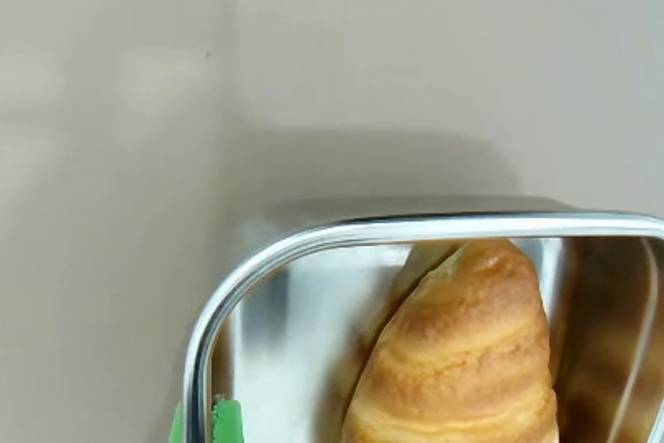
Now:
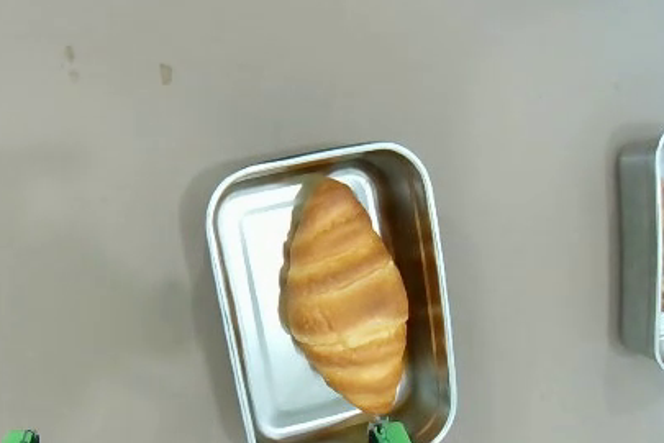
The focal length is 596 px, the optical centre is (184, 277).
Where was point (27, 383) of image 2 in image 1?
out of view
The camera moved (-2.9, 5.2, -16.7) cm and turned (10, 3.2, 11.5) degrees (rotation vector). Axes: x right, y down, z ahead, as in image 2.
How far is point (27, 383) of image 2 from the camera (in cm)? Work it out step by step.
Match in image 1: out of view, so can't triangulate
Depth by eye ~ 36.0 cm
